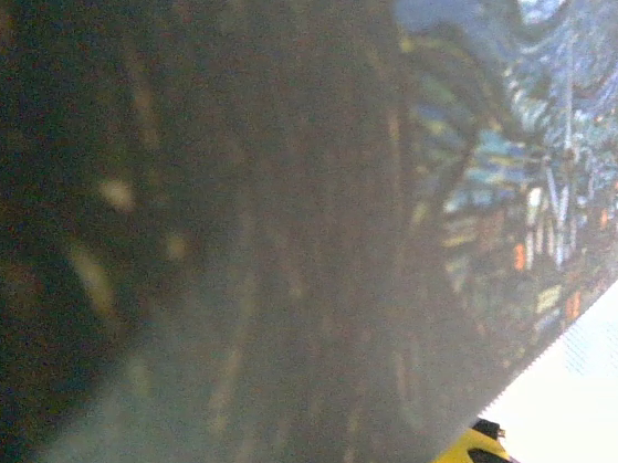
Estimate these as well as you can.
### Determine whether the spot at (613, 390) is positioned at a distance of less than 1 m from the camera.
yes

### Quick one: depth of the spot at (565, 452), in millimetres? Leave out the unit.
658

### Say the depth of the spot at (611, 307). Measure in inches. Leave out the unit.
27.5

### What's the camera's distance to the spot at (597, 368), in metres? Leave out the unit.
0.679

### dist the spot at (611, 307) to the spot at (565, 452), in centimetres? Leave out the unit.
23.5

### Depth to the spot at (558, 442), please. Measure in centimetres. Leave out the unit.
66.2

